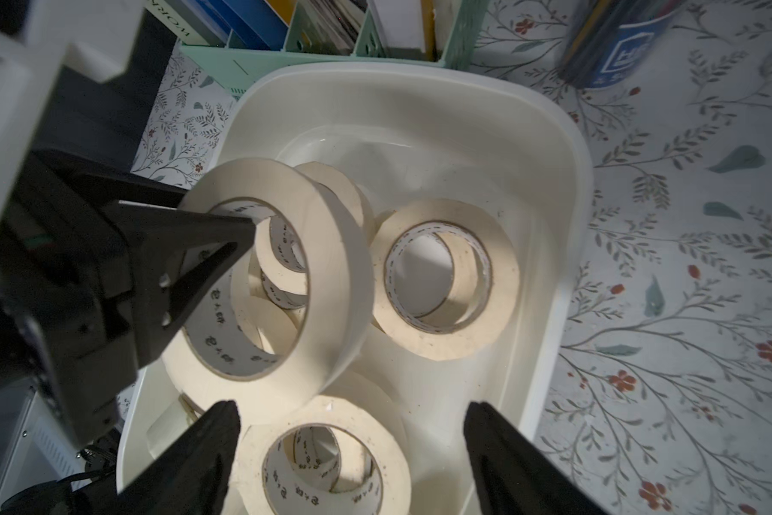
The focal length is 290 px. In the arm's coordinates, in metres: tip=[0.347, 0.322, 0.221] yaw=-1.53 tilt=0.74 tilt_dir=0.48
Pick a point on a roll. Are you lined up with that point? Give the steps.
Roll: pixel (442, 217)
Where the gripper would land if lowered vertically: (420, 359)
Offset right in the picture ≈ 0.021 m
Offset up in the picture ≈ 0.102 m
Picture right, in the arm's axes = (cos(yaw), sin(yaw)) = (cos(-1.53), sin(-1.53)) = (0.041, -0.999)
Picture up, in the arm's axes = (-sin(yaw), cos(yaw)) = (0.999, 0.041)
Move = offset right * picture right + offset up * picture up = 0.021 * (0.041, -0.999) + 0.102 * (0.999, 0.041) = (0.103, -0.017) m
Target = tip + move = (0.347, 0.322) + (0.103, -0.017) = (0.450, 0.305) m
Distance to move = sqrt(0.103^2 + (-0.017)^2) = 0.104 m
Lined up (within 0.02 m)? 0.104 >= 0.02, so no
